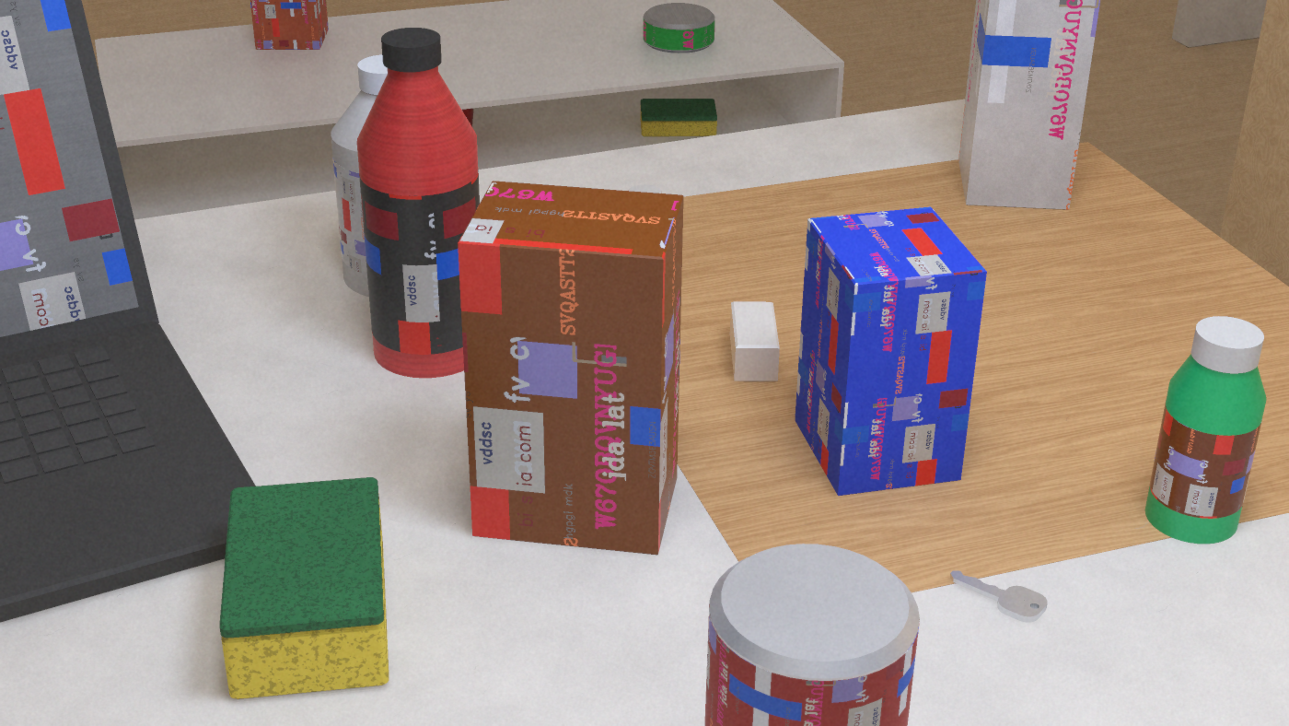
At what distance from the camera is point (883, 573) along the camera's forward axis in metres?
0.62

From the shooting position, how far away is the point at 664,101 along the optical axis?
2171 millimetres

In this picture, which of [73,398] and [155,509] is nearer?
[155,509]

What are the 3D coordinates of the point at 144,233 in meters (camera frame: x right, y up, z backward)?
(-0.318, 0.082, -1.097)

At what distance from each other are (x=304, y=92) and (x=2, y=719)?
50.53 inches

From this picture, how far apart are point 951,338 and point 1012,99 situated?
1.099 feet

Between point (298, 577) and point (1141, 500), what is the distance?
1.348ft

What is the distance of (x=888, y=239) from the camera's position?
32.78 inches

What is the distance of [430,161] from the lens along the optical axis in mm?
884

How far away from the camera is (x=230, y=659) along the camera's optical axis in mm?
709

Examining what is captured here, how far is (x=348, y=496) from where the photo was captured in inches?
30.79

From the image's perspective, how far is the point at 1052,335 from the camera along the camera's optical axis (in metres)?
0.99

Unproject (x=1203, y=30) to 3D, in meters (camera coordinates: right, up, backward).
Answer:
(1.273, 0.755, -3.933)

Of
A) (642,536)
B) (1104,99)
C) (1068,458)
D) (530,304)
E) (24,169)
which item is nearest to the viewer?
(530,304)

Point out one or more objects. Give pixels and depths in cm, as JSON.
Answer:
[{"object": "box", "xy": [572, 364], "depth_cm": 76.5}, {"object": "sponge", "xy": [304, 589], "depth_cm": 72.4}]

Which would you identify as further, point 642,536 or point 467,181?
point 467,181

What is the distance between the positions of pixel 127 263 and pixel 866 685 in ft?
1.82

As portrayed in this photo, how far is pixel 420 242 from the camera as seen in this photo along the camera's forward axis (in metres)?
0.91
